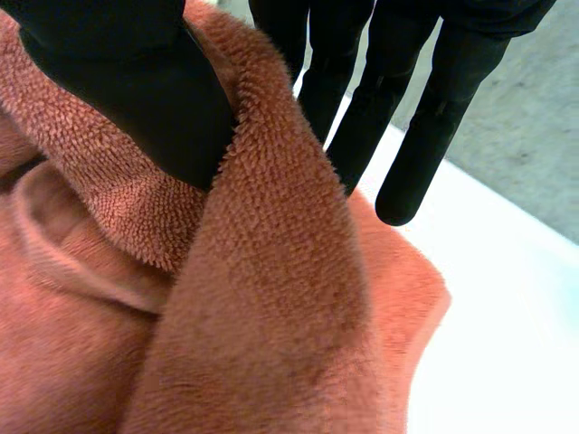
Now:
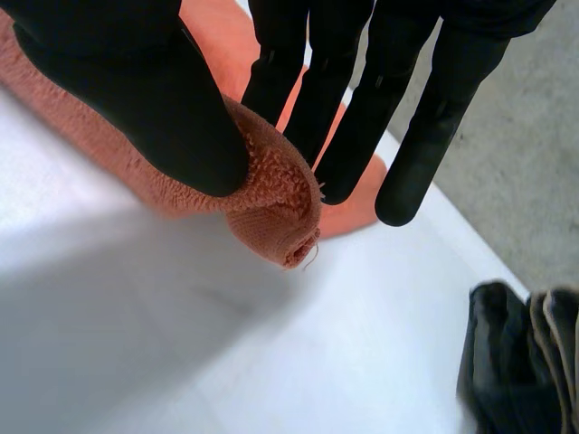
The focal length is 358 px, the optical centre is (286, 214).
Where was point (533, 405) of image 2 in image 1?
out of view
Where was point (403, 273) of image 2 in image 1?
[532, 284]
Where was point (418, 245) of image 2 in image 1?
[529, 259]
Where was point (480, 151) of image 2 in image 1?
[546, 163]
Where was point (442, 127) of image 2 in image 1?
on the gripper
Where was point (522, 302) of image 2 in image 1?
out of view
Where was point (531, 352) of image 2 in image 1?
out of view
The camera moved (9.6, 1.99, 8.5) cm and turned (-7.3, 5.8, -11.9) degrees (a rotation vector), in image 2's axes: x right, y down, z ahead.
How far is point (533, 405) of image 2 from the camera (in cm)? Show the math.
In image 1: out of view, so can't triangulate
Depth ≈ 20.4 cm
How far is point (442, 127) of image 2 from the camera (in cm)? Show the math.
In image 1: it moves with the camera, so can't triangulate
Depth ≈ 11.7 cm
